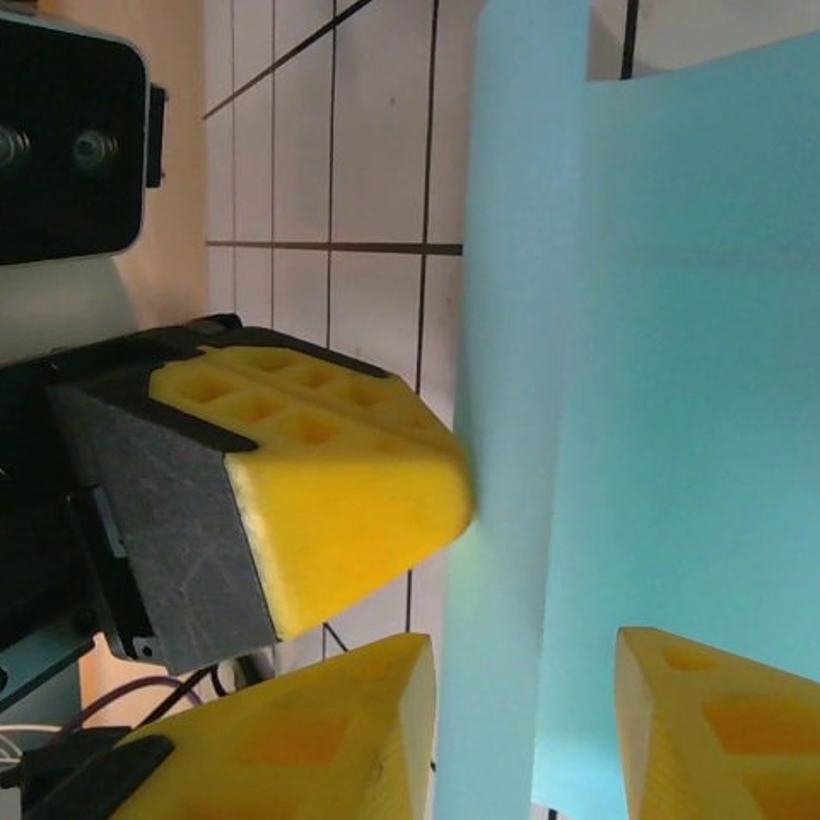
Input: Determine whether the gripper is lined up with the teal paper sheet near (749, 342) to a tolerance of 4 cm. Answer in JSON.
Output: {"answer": false}
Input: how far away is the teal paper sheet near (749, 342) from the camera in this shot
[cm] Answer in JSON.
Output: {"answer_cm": 13.6}
